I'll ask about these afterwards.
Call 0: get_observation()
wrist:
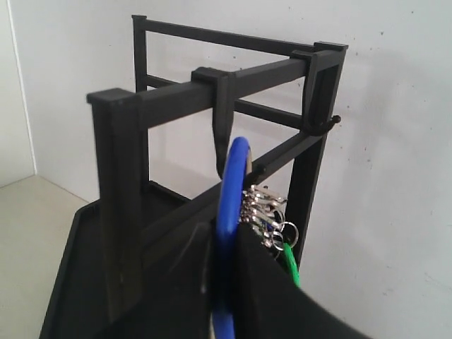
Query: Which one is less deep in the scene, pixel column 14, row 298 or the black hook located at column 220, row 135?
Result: The black hook located at column 220, row 135
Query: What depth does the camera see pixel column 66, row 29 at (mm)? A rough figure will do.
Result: 583 millimetres
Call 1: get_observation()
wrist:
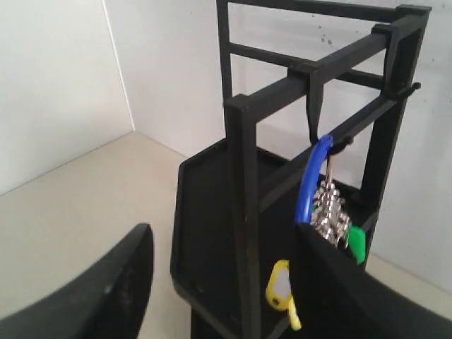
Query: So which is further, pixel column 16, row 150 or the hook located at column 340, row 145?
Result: Pixel column 16, row 150
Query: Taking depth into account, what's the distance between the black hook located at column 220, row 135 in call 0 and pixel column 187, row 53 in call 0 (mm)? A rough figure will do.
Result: 335 millimetres
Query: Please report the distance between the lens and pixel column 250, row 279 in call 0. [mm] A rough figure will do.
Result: 81 millimetres
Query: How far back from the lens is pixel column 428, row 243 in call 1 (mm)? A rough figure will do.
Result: 472 millimetres
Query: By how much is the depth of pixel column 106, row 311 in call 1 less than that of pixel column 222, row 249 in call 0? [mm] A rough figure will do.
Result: 28 millimetres
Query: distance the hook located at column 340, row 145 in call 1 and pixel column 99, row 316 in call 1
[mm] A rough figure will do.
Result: 184 millimetres
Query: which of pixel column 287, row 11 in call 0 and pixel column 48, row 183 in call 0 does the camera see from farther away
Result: Pixel column 48, row 183 in call 0
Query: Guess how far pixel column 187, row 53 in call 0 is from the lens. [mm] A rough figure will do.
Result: 457 millimetres
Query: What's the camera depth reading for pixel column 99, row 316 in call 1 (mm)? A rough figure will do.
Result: 67 millimetres
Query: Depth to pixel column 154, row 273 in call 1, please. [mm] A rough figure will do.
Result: 546 millimetres
